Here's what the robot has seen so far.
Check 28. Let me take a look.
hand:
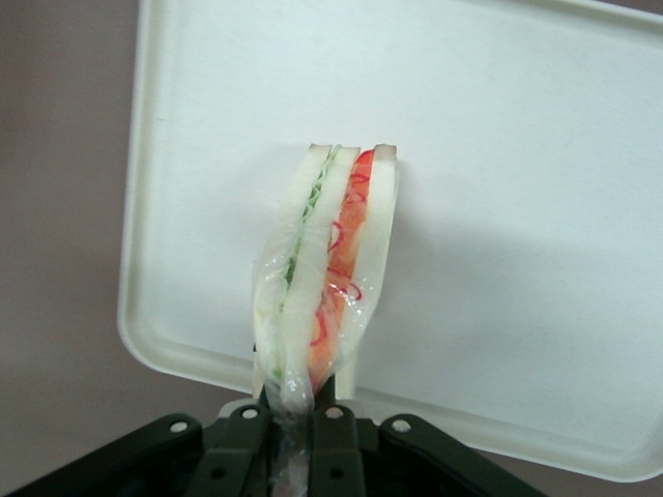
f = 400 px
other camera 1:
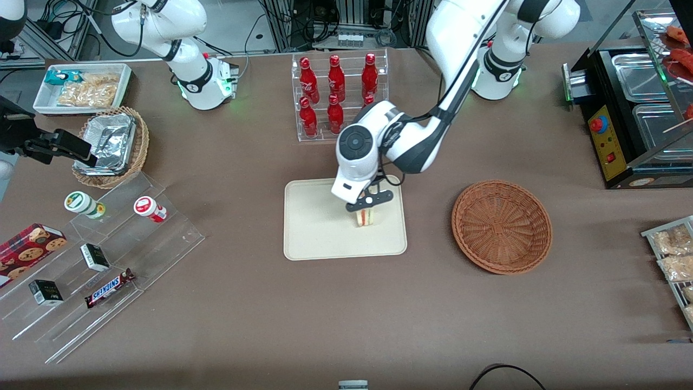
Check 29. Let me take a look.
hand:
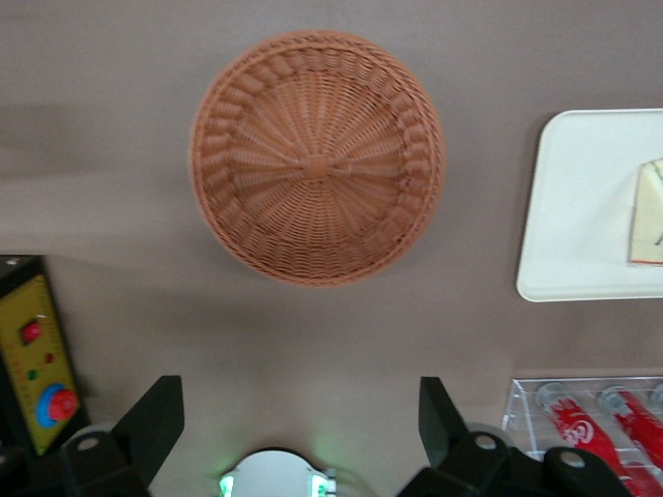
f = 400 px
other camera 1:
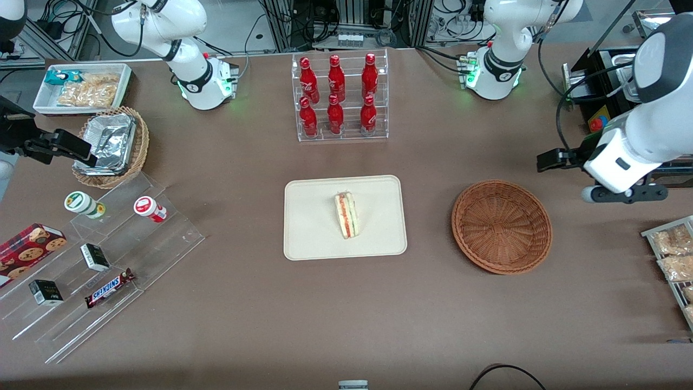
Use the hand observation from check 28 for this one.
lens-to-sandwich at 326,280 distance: 15 cm
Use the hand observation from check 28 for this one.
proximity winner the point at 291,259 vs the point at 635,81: the point at 291,259
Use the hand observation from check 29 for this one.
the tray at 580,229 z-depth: 55 cm
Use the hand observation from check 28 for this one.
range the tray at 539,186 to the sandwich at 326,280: 15 cm
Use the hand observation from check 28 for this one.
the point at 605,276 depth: 24 cm
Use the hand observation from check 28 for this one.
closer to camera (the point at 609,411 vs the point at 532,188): the point at 532,188
